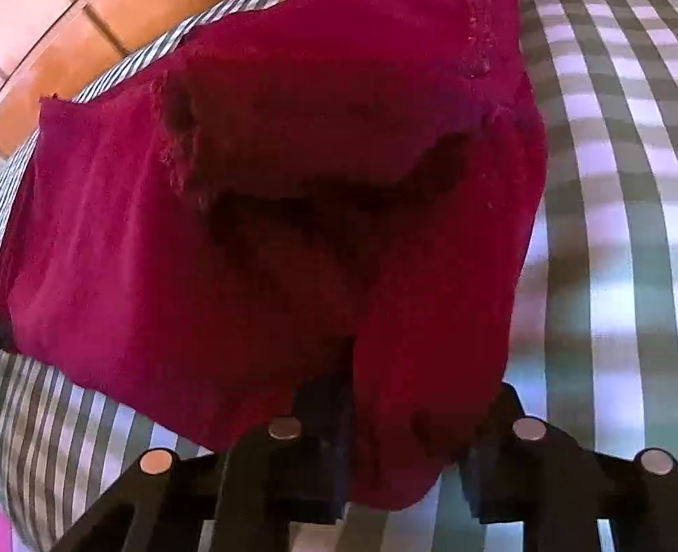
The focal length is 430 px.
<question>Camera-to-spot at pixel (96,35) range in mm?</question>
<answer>566</answer>
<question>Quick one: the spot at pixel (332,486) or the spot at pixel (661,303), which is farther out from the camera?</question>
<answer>spot at pixel (661,303)</answer>
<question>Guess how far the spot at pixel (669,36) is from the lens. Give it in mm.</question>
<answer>144</answer>
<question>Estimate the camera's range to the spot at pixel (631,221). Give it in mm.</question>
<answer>123</answer>
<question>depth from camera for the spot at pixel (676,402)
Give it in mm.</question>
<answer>95</answer>
